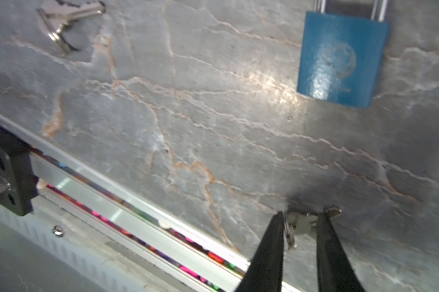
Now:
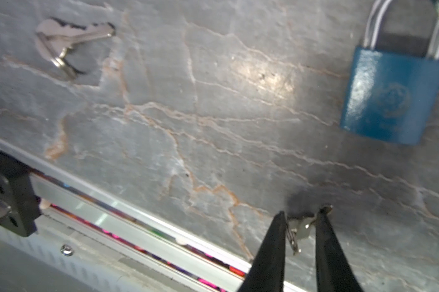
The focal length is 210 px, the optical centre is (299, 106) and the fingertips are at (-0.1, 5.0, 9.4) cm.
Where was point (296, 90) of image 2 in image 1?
[261, 62]
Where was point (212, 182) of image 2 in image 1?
[190, 157]
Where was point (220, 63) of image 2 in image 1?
[194, 36]
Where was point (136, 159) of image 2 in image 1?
[122, 135]
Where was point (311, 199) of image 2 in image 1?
[280, 175]
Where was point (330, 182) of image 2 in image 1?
[297, 156]
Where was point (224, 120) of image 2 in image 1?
[198, 93]
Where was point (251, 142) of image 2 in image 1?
[224, 115]
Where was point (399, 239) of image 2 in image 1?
[367, 219]
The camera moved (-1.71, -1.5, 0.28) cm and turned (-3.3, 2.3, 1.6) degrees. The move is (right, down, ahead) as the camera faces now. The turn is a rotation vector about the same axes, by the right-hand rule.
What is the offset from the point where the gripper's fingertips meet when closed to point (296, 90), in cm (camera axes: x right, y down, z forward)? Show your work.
In image 1: (261, 62)
Lens distortion: small
Corrected for the turn = (261, 62) rotated by (3.3, -2.3, -1.6) degrees = (250, 50)
Disparity in x = 250 - 296 = -46 px
Pixels from centre = 250 - 299 = -49 px
Depth = (focal length * move right - pixels from centre * move ahead) / disparity = (210 * (-1.71) - (-49) * 0.28) / (-46) = (-359.1 - (-13.72)) / (-46) = -345.38 / (-46) = 7.5 cm
Right of the camera = (x - centre x) * depth / focal length = (296 - 299) * 7.5 / 210 = -0.1 cm
Down from the camera = (y - centre y) * depth / focal length = (90 - 106) * 7.5 / 210 = -0.6 cm
From the fingertips = (right, down, depth) - fingertips = (-0.1, -0.6, 7.5) - (-0.1, 5.0, 9.4) = (0.0, -5.6, -1.9) cm
Would the fingertips close on that exact spot? no
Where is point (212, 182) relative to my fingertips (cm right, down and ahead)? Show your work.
In image 1: (190, 157)
Lens distortion: small
Corrected for the turn = (190, 157) rotated by (3.3, -2.3, -1.6) degrees = (182, 148)
Disparity in y = 148 - 182 = -34 px
Pixels from centre = 148 - 106 = 42 px
Depth = (focal length * move down - pixels from centre * move ahead) / disparity = (210 * (-1.5) - 42 * 0.28) / (-34) = (-315 - 11.76) / (-34) = -326.76 / (-34) = 9.6 cm
Right of the camera: about -4.0 cm
Down from the camera: about 3.3 cm
From the fingertips = (right, down, depth) - fingertips = (-4.0, 3.3, 9.6) - (-0.1, 5.0, 9.4) = (-3.9, -1.7, 0.2) cm
Would the fingertips close on that exact spot? maybe
